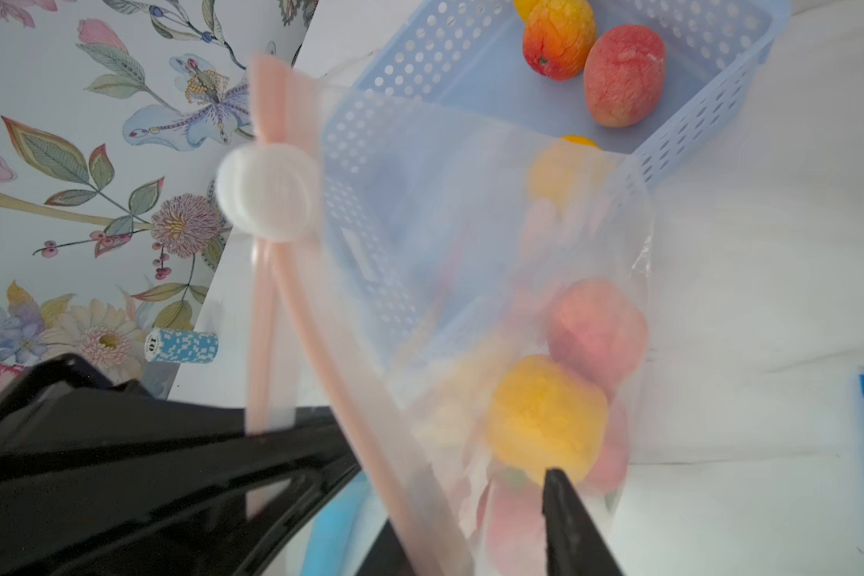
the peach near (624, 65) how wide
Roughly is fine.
6 cm

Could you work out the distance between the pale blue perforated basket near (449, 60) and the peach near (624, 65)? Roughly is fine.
19 cm

